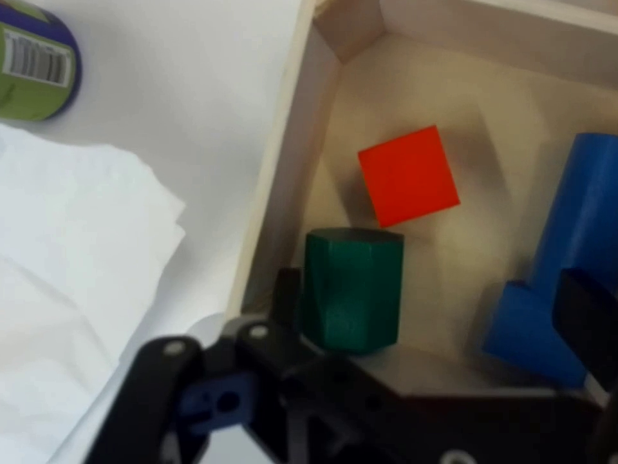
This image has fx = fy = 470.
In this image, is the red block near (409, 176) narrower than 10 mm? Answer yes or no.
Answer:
No.
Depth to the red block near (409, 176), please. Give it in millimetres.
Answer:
It's 175 mm away.
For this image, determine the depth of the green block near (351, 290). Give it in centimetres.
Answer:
Its depth is about 17.1 cm.
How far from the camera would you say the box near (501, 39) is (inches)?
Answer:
Roughly 6.6 in.
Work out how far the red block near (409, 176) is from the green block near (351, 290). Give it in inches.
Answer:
Straight line: 1.9 in.
